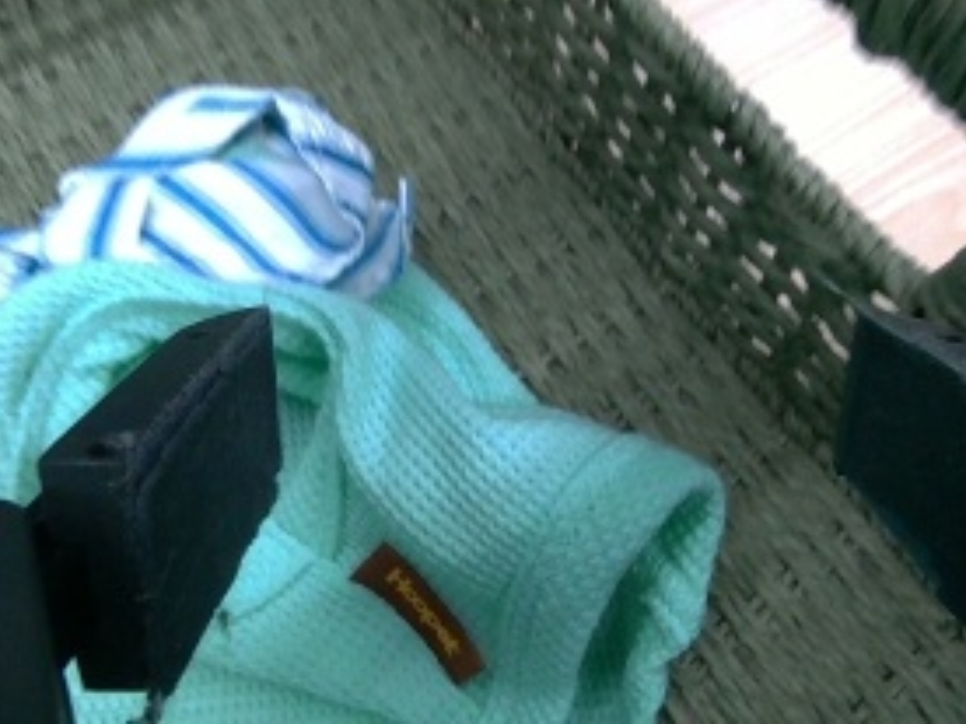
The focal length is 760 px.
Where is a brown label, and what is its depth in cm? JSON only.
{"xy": [383, 575], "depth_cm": 15.2}
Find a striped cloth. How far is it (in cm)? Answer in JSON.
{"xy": [229, 197], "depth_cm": 16.4}
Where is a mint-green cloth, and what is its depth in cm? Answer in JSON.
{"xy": [551, 519], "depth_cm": 12.6}
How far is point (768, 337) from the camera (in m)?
0.164
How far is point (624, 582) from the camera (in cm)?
14.2
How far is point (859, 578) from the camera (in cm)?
16.2
